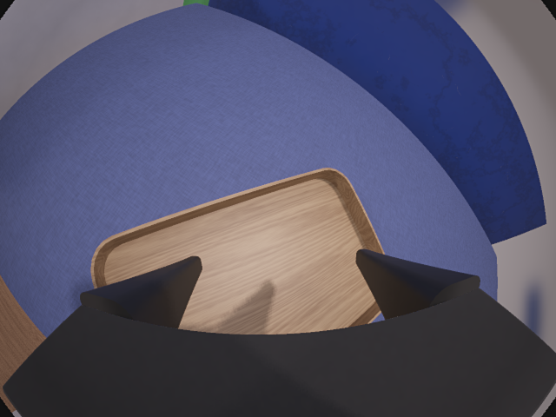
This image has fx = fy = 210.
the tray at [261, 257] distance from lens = 174 millimetres.
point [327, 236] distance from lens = 206 millimetres.
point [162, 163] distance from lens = 170 millimetres.
